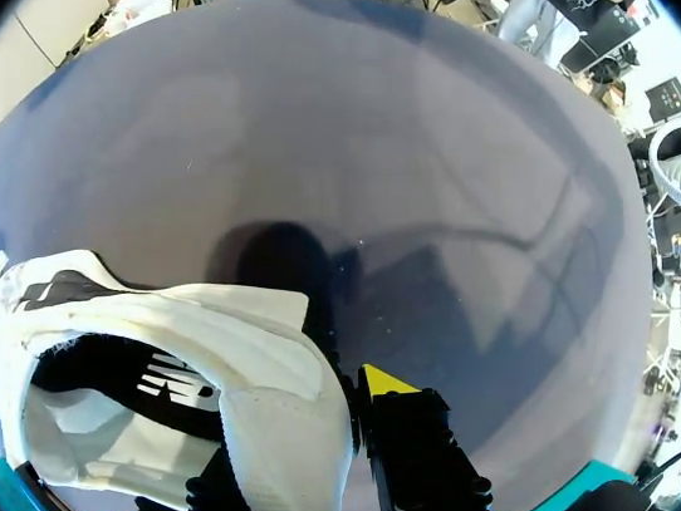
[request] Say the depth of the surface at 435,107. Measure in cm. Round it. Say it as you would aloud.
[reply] eighteen centimetres
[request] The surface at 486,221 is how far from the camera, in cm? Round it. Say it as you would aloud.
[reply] seventeen centimetres
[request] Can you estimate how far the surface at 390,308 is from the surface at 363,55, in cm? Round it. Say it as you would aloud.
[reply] twenty centimetres
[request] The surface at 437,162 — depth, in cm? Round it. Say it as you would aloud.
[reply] seventeen centimetres
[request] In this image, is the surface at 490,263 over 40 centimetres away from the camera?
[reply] no
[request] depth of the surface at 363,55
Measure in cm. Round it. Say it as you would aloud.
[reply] seventeen centimetres
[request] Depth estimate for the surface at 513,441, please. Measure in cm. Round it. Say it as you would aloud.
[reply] sixteen centimetres
